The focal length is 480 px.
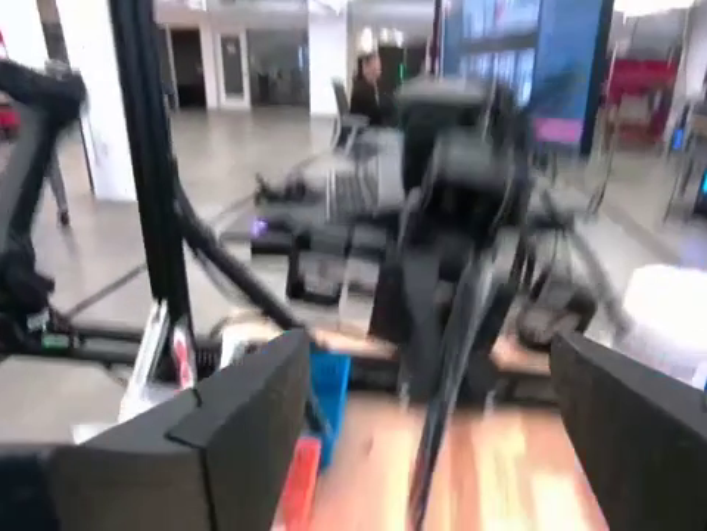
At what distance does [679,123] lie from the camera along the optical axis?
15.317 feet

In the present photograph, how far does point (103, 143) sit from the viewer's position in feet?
13.285

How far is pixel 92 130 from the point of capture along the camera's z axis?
3.999 m

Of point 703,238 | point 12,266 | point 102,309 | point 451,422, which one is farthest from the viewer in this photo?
point 703,238

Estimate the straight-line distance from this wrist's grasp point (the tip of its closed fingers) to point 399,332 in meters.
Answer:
0.158

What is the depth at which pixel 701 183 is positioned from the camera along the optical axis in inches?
164.41

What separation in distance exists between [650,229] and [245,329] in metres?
4.279

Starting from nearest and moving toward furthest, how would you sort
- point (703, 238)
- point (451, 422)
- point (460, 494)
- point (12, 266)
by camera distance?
point (460, 494), point (451, 422), point (12, 266), point (703, 238)

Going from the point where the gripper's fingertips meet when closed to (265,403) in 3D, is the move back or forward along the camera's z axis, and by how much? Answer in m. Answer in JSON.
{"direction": "back", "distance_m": 0.029}

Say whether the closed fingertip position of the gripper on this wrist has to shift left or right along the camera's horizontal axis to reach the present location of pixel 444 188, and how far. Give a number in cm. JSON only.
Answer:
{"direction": "right", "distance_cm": 3.4}

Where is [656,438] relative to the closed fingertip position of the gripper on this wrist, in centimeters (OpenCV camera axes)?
(2.7, 0.7, -4.1)

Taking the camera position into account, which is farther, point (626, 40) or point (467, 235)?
point (626, 40)

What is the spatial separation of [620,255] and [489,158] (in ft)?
12.110

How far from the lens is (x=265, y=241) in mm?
989

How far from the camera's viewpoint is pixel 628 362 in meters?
0.083

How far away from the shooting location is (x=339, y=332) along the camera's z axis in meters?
0.758

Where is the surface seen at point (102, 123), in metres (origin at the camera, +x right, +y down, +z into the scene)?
(-2.020, -1.148, 3.986)

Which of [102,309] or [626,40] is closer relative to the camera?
[102,309]

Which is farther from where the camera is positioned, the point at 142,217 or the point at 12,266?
the point at 12,266

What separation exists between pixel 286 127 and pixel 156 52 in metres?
5.181

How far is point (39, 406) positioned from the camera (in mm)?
1863

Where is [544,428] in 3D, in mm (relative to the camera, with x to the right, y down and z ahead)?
(230, 196, 560)

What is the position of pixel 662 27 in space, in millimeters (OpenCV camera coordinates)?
(3041, -2346, 4480)

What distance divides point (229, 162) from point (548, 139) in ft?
14.357

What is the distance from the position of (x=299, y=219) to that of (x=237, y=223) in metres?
0.136

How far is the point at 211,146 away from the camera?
5.228m

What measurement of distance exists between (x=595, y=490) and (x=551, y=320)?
0.212 m
